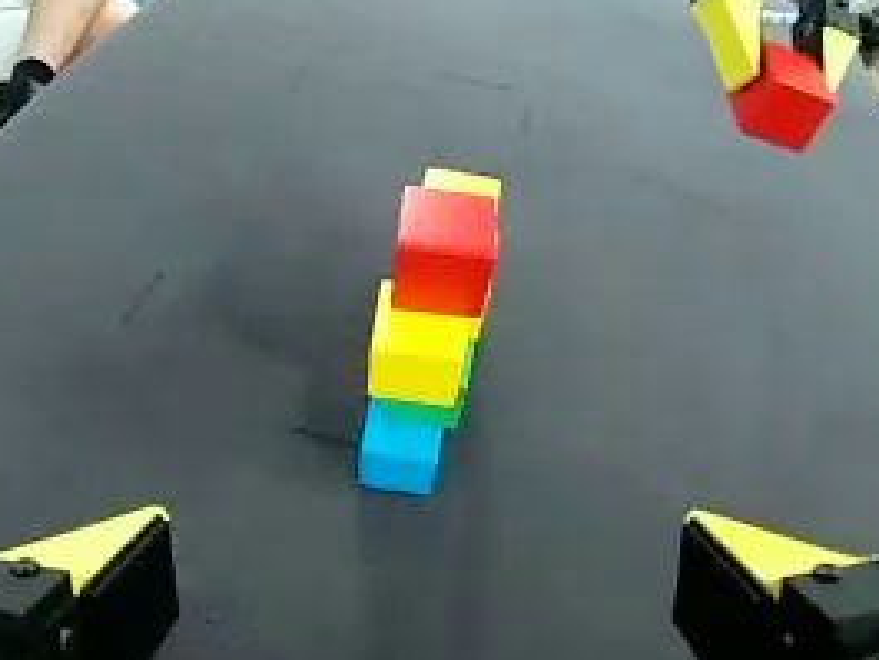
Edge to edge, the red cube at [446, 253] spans three centimetres.
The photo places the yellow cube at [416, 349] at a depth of twenty-two centimetres.
